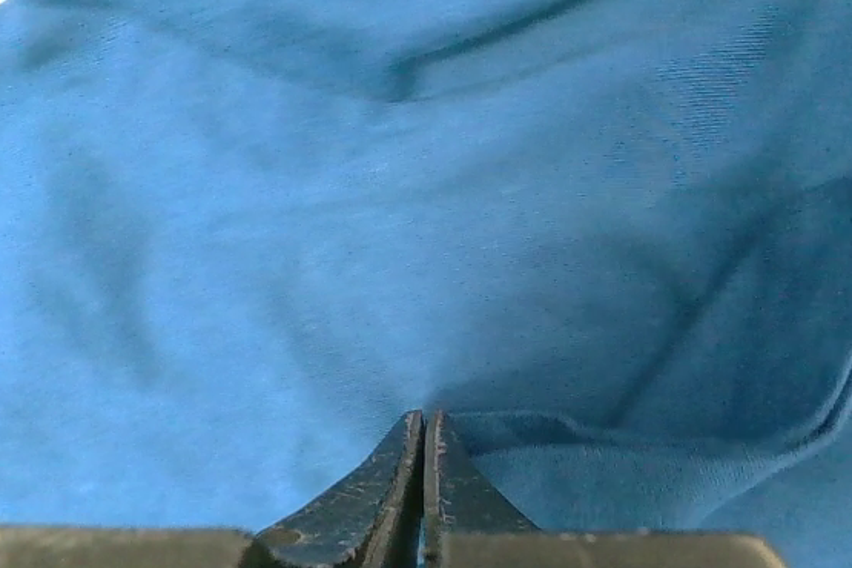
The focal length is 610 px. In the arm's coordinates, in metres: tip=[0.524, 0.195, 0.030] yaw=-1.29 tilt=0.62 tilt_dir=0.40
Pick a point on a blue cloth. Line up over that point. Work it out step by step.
Blue cloth: pixel (604, 224)
Spot straight below the gripper: (429, 417)
Error right in the image ≈ 0.041 m
Error up in the image ≈ 0.049 m
Image right, in the arm's axes = (cos(yaw), sin(yaw)) = (cos(-1.29), sin(-1.29)) = (0.277, -0.961)
Image up, in the arm's axes = (-sin(yaw), cos(yaw)) = (0.961, 0.277)
Move = error right × image right + error up × image up = 0.041 × (0.277, -0.961) + 0.049 × (0.961, 0.277) = (0.058, -0.026) m
New position = tip + move = (0.524, 0.195) + (0.058, -0.026) = (0.582, 0.169) m
Distance to move = √(0.058² + (-0.026)²) = 0.064 m
Lined up already (within 0.02 m)? 0.064 ≥ 0.02, so no
